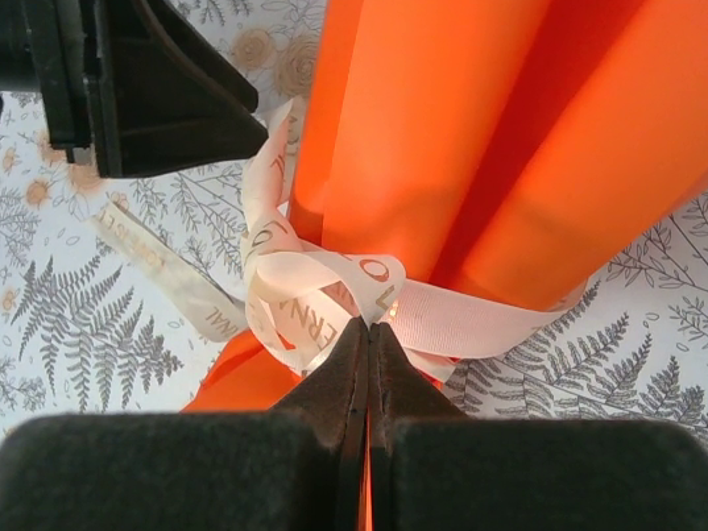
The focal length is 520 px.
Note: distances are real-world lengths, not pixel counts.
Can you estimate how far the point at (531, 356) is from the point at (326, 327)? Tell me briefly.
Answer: ~11.4cm
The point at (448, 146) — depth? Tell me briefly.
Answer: Looks like 18.0cm.
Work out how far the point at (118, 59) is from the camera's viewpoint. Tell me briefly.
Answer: I'd say 20.4cm.
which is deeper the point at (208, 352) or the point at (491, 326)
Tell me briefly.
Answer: The farther one is the point at (208, 352).
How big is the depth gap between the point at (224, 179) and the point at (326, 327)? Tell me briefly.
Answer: The gap is 14.7cm.
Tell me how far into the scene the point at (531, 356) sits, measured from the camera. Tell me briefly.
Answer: About 23.7cm.
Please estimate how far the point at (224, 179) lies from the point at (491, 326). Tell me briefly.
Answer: Estimated: 19.6cm.
